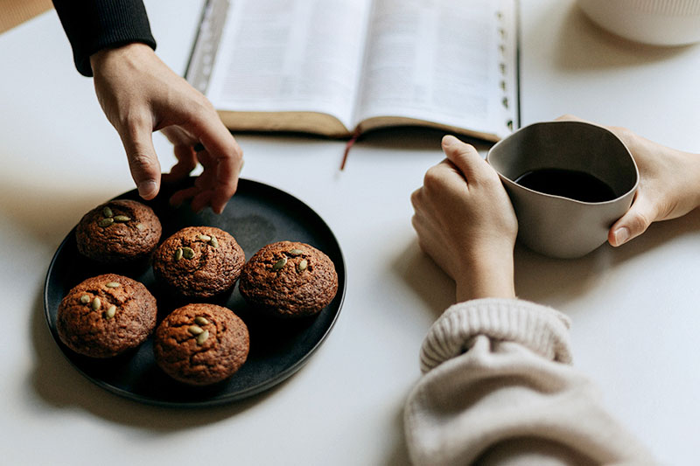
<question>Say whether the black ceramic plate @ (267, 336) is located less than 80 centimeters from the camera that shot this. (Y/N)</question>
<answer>Y</answer>
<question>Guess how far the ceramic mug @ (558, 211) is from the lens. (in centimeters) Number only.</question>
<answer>53.5</answer>
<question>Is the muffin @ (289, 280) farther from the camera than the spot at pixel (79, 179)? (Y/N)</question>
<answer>N</answer>
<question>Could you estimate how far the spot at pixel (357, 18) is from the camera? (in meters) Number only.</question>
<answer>0.768</answer>
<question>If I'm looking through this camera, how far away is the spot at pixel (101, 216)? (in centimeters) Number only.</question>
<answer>56.9</answer>
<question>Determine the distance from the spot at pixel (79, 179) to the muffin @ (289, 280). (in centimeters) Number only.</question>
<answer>23.9</answer>
